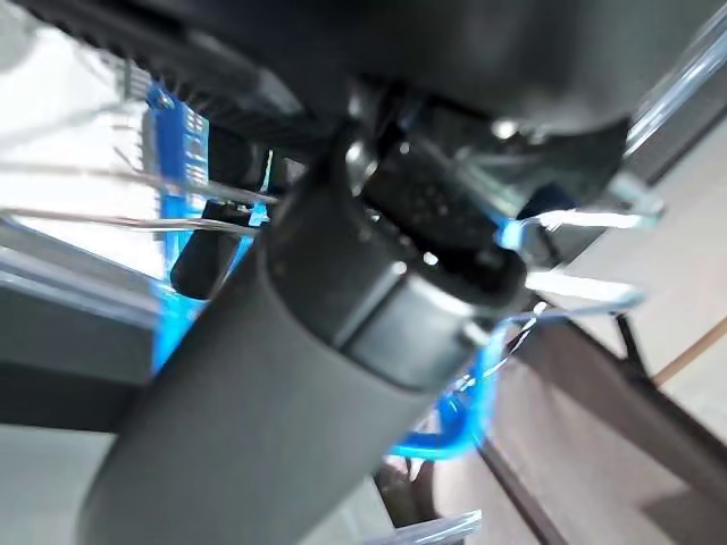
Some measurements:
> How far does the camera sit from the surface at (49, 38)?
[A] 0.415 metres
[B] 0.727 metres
[A] 0.415 metres
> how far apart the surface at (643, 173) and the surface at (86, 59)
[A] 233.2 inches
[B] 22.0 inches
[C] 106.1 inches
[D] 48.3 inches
[D] 48.3 inches
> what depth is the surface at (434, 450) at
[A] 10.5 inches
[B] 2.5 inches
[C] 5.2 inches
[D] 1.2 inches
[A] 10.5 inches
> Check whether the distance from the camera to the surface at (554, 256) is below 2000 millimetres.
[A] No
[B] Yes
[B] Yes
